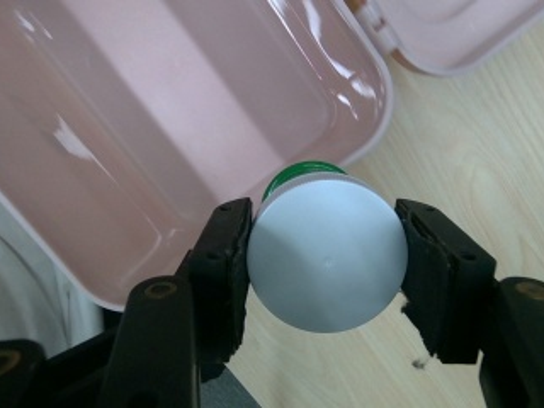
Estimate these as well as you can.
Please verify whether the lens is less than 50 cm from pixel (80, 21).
Yes.
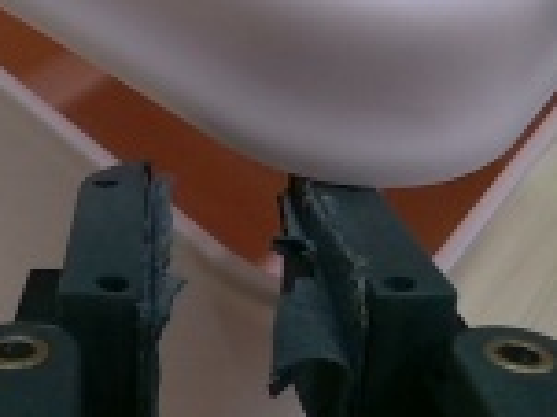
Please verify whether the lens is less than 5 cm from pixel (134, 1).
No.
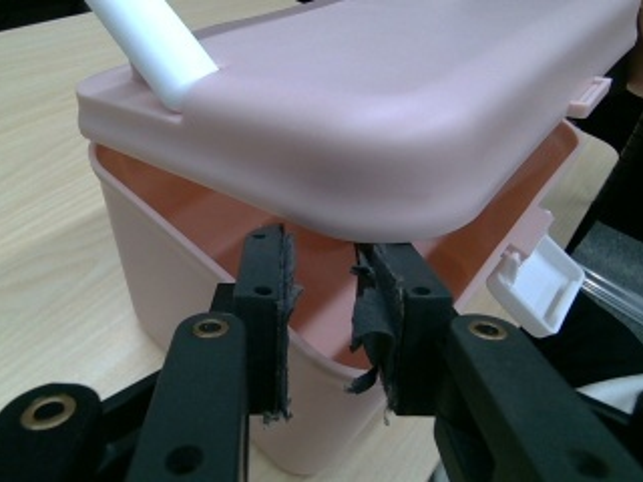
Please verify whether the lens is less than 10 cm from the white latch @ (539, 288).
No.
